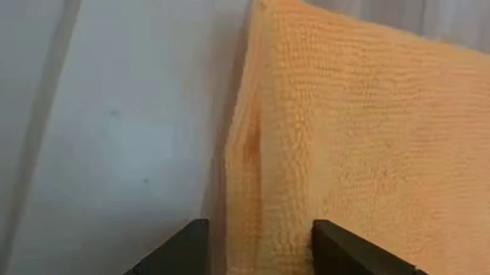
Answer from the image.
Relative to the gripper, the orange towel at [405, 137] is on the right.
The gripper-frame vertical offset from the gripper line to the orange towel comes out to 0.7 in up.
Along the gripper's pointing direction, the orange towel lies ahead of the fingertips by 1.2 in.
